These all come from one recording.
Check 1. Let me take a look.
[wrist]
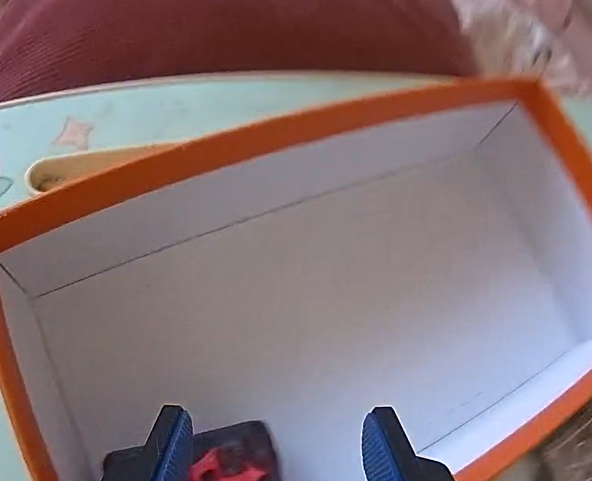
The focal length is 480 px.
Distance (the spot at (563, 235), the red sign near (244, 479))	18.9 centimeters
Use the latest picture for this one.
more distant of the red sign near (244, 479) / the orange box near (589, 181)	the orange box
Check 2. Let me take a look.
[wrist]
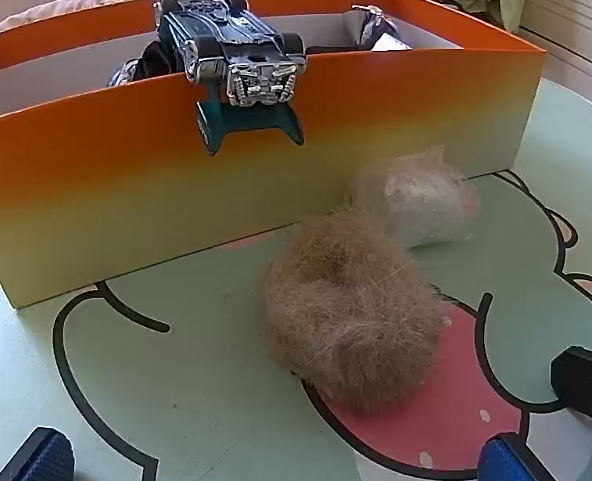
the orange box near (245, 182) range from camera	16.0 centimeters
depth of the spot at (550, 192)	22.6 centimeters
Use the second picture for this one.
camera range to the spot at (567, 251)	18.7 centimeters
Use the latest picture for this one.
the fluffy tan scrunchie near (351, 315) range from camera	11.2 centimeters
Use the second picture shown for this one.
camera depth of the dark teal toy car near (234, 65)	10.8 centimeters
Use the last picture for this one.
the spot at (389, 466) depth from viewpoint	11.1 centimeters
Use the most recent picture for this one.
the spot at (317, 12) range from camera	26.5 centimeters
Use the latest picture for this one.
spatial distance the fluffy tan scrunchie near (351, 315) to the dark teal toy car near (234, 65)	6.5 centimeters
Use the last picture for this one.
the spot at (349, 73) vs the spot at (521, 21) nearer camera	the spot at (349, 73)
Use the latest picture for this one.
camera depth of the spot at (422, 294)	11.9 centimeters
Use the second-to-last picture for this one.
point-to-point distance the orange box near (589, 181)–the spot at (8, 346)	23.9 centimeters
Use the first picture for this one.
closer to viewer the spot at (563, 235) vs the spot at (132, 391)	the spot at (132, 391)
